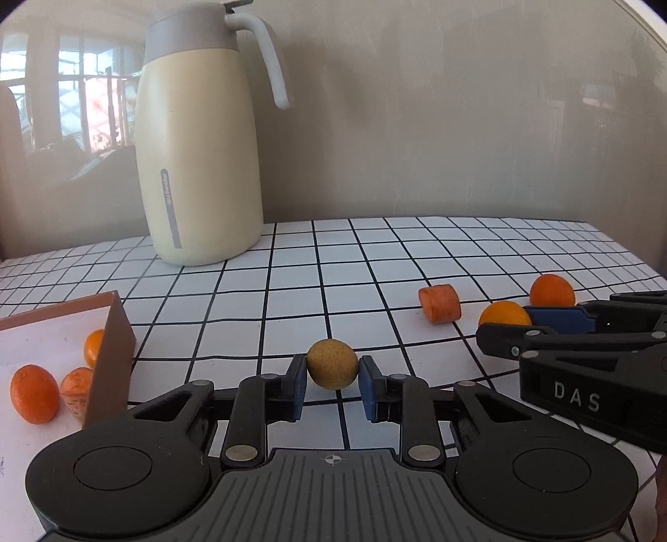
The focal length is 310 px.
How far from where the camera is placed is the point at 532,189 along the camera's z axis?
17.47 inches

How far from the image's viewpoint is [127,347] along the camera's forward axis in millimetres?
182

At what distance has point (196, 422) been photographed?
0.237 feet

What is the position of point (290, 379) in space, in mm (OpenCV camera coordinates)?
(-16, 34, 111)

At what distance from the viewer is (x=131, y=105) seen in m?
0.32

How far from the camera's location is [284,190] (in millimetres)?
414

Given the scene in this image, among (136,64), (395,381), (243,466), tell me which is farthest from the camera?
(136,64)

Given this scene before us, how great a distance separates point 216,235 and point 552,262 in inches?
15.11

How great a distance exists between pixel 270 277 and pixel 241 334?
0.08 metres

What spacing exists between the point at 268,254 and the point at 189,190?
10.8 centimetres

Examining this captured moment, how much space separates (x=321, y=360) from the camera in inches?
5.72

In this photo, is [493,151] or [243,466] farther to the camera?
[493,151]

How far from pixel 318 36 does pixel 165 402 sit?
426mm

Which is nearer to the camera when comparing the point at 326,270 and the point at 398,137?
the point at 326,270

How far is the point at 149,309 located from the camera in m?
0.24

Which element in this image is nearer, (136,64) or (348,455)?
(348,455)

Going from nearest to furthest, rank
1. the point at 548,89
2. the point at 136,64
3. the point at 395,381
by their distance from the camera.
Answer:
the point at 395,381 → the point at 136,64 → the point at 548,89

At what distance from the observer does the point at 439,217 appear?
0.42 meters

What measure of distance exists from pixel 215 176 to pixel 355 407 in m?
0.23

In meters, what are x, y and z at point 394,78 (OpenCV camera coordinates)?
(0.080, -0.281, 0.345)

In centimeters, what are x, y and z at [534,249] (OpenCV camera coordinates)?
(25.9, -5.0, 34.3)

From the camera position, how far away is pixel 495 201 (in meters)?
0.45

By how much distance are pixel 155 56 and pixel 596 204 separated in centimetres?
77.4
